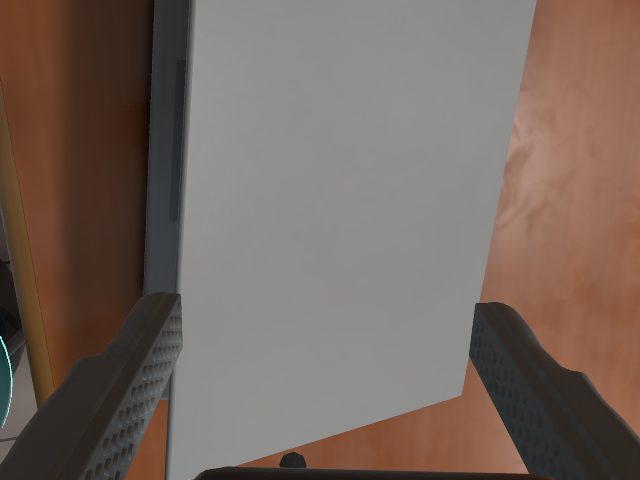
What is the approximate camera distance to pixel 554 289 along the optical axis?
0.491 meters

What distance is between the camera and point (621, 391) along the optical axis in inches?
21.34

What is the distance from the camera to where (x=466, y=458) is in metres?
0.516

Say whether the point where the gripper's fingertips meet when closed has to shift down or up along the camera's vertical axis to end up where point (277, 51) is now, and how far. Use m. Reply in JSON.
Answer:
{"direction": "up", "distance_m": 0.118}

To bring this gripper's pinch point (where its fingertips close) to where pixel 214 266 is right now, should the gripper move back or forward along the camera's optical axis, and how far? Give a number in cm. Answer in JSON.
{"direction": "forward", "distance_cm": 14.1}

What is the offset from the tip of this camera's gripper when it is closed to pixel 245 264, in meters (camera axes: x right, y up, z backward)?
(-0.042, 0.011, -0.152)

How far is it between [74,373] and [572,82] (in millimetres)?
426

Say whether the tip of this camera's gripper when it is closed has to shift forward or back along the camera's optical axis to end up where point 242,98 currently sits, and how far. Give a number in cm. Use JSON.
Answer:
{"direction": "forward", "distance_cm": 12.5}

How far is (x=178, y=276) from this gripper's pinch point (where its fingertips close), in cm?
15.1

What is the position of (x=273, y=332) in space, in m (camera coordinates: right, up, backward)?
(-0.027, -0.053, -0.342)

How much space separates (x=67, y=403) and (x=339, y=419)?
0.304 metres

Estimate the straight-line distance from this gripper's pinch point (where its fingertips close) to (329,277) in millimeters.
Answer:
189

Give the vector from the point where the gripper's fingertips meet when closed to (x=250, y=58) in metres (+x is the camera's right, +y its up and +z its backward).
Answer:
(-0.036, 0.112, -0.121)

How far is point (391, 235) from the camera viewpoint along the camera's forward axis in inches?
14.81

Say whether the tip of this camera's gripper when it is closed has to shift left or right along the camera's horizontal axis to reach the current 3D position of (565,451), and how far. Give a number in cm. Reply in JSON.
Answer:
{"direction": "right", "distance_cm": 4.2}

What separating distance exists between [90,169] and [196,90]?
5.14 inches

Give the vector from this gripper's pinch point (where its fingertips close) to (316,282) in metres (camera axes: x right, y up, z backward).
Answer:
(-0.004, -0.001, -0.184)

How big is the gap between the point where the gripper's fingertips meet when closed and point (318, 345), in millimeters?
203

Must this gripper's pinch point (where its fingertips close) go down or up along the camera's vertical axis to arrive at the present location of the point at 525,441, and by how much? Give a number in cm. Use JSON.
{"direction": "down", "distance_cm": 1.9}

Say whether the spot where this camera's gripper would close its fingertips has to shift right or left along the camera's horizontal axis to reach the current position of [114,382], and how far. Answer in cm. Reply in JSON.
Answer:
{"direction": "left", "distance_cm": 4.3}
